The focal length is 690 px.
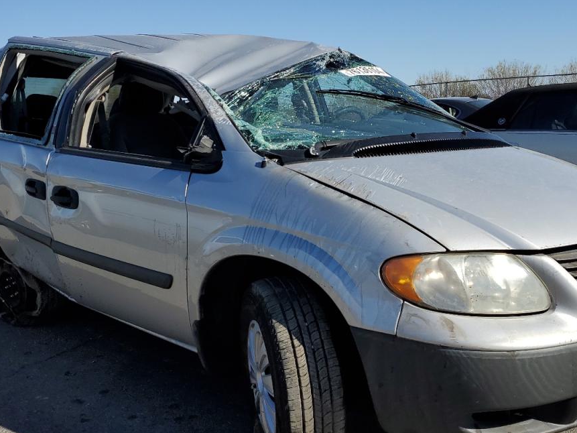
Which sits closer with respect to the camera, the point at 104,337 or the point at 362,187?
the point at 362,187

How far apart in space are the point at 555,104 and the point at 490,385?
561 centimetres

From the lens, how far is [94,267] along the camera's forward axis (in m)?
3.51

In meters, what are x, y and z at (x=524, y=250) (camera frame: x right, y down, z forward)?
(0.77, 0.11, 2.23)

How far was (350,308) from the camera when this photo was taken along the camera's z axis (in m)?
2.27

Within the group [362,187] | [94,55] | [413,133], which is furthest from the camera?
[94,55]

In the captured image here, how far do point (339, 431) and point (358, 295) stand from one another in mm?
563

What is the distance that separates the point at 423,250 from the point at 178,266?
1.21 m

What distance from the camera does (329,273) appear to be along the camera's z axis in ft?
7.69

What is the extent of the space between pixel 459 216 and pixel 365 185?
37 cm

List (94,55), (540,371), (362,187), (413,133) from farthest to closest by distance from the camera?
(94,55) → (413,133) → (362,187) → (540,371)

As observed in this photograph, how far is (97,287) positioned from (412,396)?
6.46 feet

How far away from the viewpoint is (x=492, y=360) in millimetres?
2086

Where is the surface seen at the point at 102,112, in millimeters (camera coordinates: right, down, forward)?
(-1032, -578, 3951)

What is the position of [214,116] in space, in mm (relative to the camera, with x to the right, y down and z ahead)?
(-319, -430, 3032)

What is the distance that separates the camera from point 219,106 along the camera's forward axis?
121 inches

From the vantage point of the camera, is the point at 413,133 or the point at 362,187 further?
the point at 413,133

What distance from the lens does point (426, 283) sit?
2.18 meters

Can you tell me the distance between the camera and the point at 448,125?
356 cm

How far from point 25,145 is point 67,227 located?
72cm

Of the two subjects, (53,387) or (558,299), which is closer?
(558,299)

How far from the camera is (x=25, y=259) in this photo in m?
4.23

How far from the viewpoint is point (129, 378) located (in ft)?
12.4
